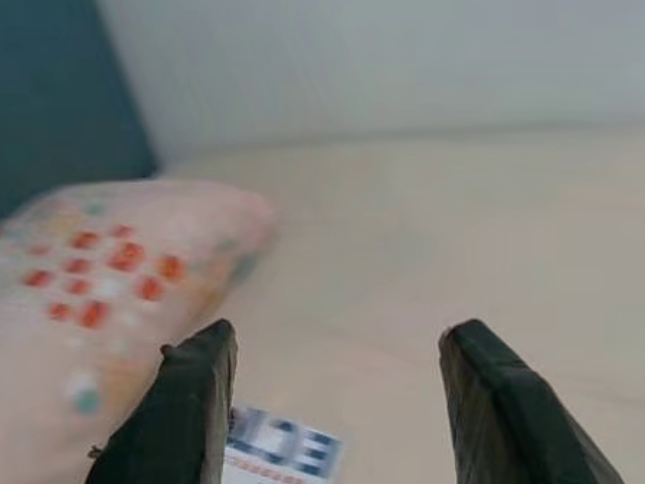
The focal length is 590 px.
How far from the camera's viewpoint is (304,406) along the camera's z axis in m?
0.566

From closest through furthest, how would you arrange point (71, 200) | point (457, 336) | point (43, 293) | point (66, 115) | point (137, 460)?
point (137, 460) < point (457, 336) < point (43, 293) < point (71, 200) < point (66, 115)

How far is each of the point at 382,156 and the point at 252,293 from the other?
36.4cm

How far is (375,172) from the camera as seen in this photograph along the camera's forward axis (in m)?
0.938

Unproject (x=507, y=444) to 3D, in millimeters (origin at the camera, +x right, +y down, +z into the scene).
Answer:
(23, 26, 74)

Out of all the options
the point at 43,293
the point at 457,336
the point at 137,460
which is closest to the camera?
the point at 137,460

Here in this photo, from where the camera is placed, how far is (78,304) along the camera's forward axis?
578 mm

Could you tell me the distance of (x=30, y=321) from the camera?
21.60 inches

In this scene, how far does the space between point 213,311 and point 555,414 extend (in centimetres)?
67.4

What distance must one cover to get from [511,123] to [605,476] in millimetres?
978

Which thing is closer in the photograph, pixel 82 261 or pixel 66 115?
pixel 82 261

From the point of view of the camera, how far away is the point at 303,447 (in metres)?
0.509

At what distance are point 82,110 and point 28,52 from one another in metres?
0.130

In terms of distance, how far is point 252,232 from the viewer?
79.8 cm

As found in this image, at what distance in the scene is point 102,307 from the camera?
586mm

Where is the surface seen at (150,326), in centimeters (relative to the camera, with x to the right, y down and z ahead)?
(-18.4, 9.0, 61.2)

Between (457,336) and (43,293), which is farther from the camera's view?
(43,293)

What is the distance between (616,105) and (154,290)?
2.437ft

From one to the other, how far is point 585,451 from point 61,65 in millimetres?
1043

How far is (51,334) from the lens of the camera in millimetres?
541

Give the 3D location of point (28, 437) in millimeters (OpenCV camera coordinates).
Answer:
(-249, 165, 471)

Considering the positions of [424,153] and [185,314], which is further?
[424,153]

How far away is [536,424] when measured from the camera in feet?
0.242
